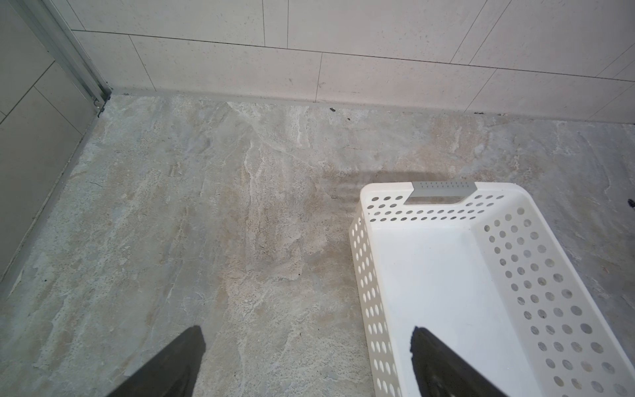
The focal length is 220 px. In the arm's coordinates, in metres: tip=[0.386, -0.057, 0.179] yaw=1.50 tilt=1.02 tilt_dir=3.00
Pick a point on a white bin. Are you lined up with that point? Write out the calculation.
White bin: at (464, 269)
Going straight down, the gripper lands at: (296, 336)
Gap right in the picture ≈ 0.219 m
Gap up in the picture ≈ 0.071 m
Picture right, in the arm's axes = (cos(yaw), sin(yaw)) = (cos(1.50), sin(1.50)) = (0.071, 0.997)
Picture up, in the arm's axes = (-sin(yaw), cos(yaw)) = (-0.997, 0.071)
Move = gap right × picture right + gap up × picture up = 0.219 × (0.071, 0.997) + 0.071 × (-0.997, 0.071) = (-0.055, 0.223) m
New position = tip + move = (0.386, -0.057) + (-0.055, 0.223) = (0.331, 0.166) m
Length of the move = √((-0.055)² + 0.223²) = 0.230 m
Lined up (within 0.02 m)? 0.230 ≥ 0.02, so no
